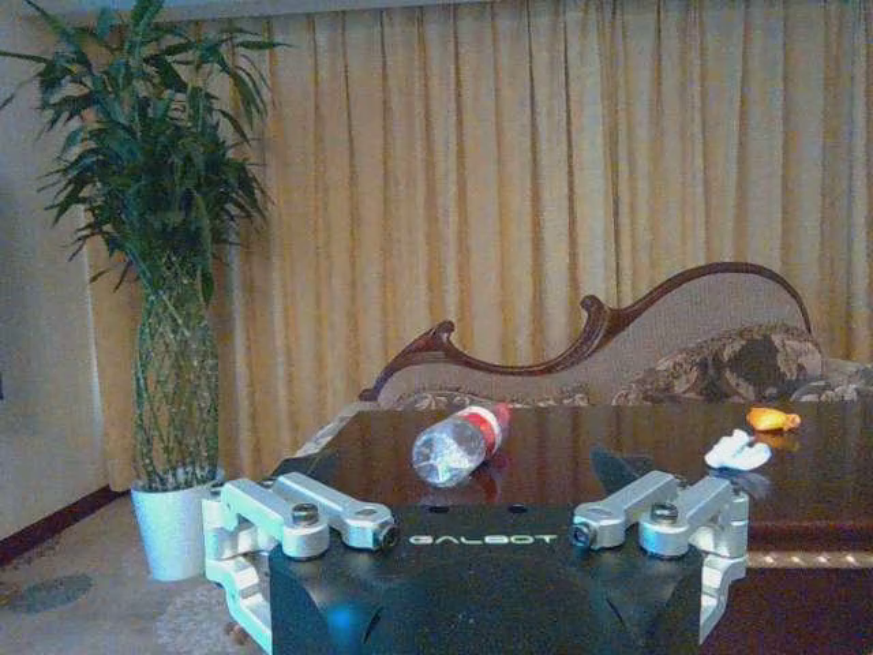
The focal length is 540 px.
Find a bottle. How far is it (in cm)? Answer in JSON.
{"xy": [460, 444], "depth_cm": 56.2}
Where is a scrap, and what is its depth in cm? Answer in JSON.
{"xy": [737, 450], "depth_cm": 56.7}
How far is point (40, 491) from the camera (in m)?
2.353
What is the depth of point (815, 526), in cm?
45.7
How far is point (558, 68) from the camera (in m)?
2.486
